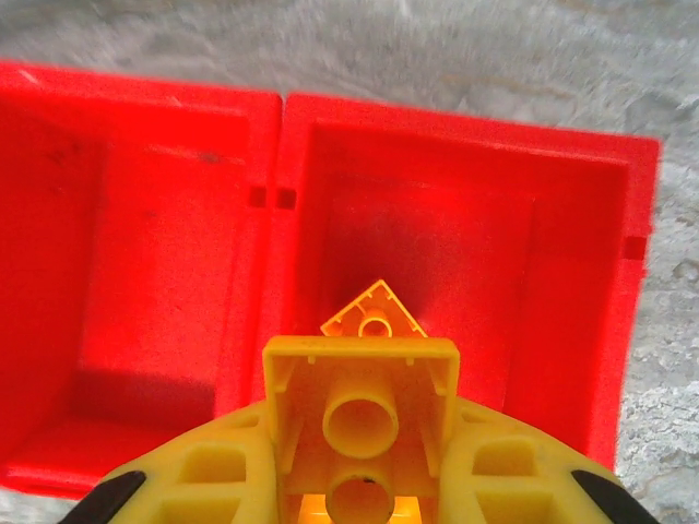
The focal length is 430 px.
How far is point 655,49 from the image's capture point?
20.4cm

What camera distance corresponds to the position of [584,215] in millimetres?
156

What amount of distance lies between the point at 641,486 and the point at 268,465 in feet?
0.749

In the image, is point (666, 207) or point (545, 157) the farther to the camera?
point (666, 207)

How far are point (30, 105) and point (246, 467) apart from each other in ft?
0.532

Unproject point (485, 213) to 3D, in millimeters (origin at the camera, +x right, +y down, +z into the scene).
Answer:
(66, -24, 209)

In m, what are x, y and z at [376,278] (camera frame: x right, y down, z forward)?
(0.013, 0.008, 0.213)

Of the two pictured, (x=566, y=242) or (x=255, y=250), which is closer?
(x=255, y=250)

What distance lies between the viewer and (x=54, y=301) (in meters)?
0.202

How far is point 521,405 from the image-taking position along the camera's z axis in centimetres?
19.0

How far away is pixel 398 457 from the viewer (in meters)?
0.066

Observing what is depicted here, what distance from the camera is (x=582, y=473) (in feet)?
0.200

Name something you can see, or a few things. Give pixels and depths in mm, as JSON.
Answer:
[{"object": "orange-yellow lego", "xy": [360, 419], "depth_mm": 70}]

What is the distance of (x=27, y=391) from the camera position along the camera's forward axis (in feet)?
0.639

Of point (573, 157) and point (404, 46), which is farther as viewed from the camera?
point (404, 46)

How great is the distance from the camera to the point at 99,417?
22.1 cm

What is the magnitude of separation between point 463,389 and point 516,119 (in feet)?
0.446

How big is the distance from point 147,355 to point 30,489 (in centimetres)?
7.1
